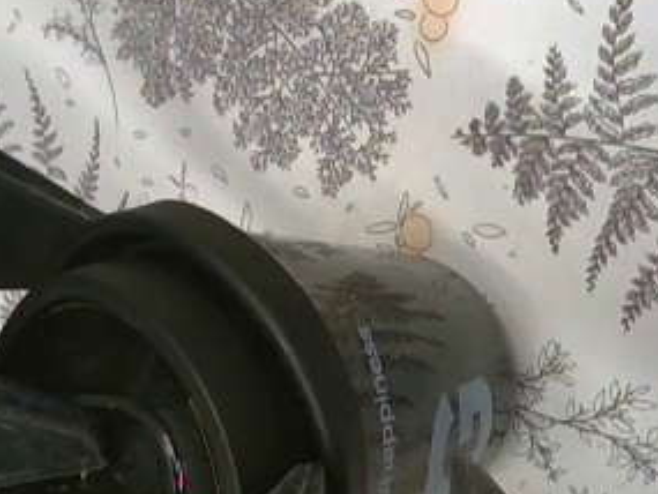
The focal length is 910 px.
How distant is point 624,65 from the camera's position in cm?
20.8

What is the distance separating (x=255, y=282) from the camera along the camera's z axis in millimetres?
149

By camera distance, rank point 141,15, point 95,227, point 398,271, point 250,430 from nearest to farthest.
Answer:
point 250,430 → point 95,227 → point 398,271 → point 141,15

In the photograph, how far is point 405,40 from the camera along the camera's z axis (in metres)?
0.244

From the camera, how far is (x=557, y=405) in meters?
0.221

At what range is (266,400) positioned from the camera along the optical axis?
0.468 feet

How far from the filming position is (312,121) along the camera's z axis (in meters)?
0.265

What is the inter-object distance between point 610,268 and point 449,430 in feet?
0.201

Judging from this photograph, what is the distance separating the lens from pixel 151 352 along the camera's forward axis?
151mm

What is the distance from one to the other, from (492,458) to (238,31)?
146 millimetres

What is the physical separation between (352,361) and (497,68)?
0.104m

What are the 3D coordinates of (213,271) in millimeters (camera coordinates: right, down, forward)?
(-19, 4, 151)

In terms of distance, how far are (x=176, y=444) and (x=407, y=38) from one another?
0.447 feet

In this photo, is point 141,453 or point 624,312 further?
point 624,312

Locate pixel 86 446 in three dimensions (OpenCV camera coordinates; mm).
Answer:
(-43, 36, 162)

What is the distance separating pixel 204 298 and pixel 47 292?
3.0 cm

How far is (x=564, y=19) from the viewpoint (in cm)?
21.6

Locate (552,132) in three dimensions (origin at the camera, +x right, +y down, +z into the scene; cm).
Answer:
(5.4, -2.7, 21.9)

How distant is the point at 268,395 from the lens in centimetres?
14.3

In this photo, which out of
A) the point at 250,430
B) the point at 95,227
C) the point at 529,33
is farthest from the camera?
the point at 529,33

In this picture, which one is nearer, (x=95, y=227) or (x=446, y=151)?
(x=95, y=227)

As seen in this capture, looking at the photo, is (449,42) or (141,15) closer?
(449,42)

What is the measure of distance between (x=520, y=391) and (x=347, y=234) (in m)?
0.067
